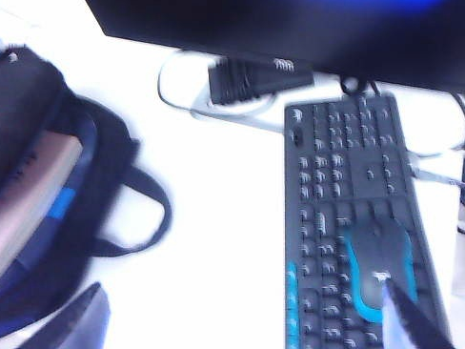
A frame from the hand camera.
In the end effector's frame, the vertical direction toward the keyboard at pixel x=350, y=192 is down.
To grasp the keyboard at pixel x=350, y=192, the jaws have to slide right.
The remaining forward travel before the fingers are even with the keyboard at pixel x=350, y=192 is 30 cm.
